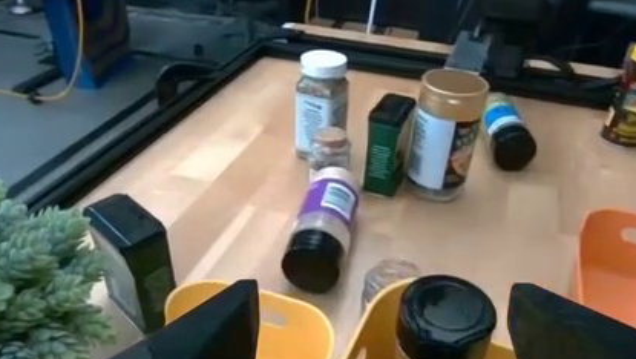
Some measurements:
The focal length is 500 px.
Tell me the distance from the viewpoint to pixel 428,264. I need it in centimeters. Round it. 40 cm from the camera.
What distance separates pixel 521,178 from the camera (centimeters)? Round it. About 52 cm from the camera.
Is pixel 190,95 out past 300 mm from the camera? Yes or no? yes
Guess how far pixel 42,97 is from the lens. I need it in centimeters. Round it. It's 260 cm away.
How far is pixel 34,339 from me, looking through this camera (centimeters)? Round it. I'd say 22 cm.
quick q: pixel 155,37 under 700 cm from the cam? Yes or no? yes
